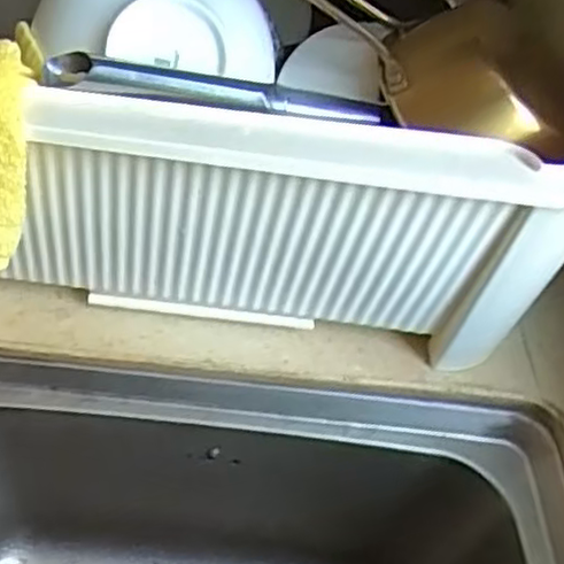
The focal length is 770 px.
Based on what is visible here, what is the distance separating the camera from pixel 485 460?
531mm

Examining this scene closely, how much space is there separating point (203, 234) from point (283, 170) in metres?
0.08

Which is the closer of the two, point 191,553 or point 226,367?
point 226,367

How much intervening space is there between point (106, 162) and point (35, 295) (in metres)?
0.16

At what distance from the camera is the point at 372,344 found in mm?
531

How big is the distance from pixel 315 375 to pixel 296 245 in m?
0.11

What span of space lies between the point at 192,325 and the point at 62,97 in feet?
0.62

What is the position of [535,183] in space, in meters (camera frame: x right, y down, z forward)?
(0.116, -0.047, 0.392)

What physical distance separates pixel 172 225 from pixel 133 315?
0.327 feet

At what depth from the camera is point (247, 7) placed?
1.499ft

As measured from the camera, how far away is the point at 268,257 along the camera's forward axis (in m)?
0.45

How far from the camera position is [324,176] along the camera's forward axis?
379 mm

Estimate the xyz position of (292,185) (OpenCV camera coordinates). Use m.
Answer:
(0.004, -0.048, 0.390)

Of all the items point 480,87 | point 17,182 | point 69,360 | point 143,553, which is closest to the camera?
point 17,182

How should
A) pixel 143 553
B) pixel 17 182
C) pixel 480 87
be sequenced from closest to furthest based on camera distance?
pixel 17 182 < pixel 480 87 < pixel 143 553

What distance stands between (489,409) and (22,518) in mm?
351

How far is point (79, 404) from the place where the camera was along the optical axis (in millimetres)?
497

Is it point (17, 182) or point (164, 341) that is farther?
point (164, 341)

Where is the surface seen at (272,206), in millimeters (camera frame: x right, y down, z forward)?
(-6, -40, 406)

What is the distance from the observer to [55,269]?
470 mm

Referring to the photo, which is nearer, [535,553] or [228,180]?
[228,180]

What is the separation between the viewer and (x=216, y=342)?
1.646ft

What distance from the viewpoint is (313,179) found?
1.257 feet
